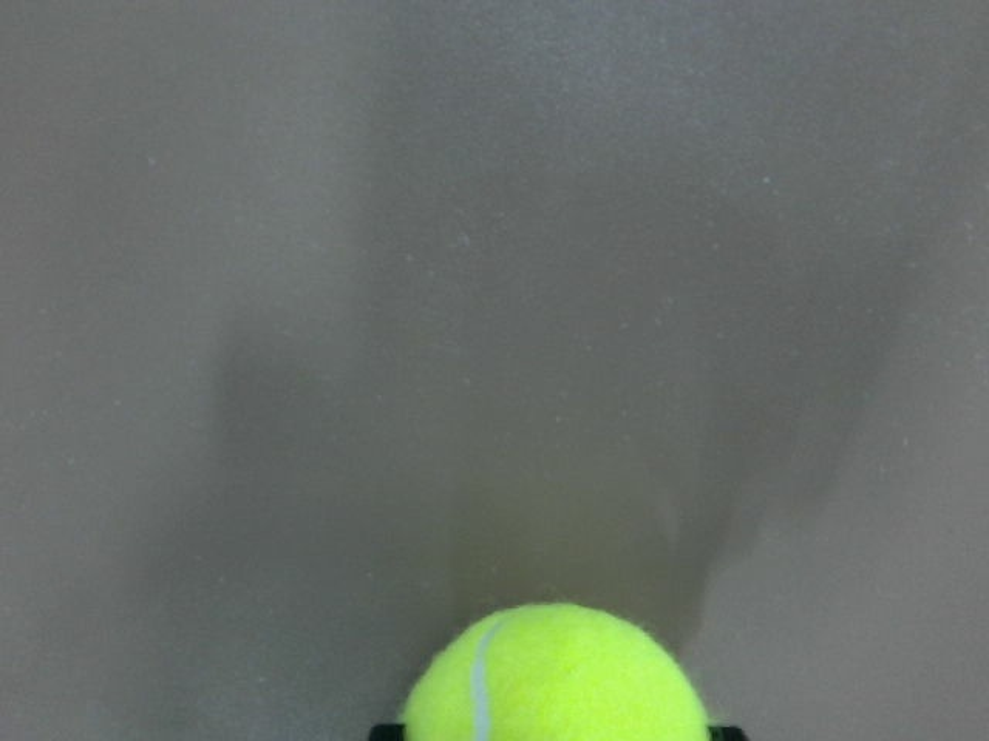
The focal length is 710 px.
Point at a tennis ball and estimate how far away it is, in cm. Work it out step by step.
Pixel: (536, 672)
Edge pixels: (425, 672), (682, 672)
Apparent size = 682 - 425 = 257 px
True size ~ 5.2 cm
Distance = focal length * true size / apparent size = 710 * 5.2 / 257 = 14.4 cm
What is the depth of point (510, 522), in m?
0.175
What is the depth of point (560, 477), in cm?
17.3
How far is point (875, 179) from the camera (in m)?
0.163
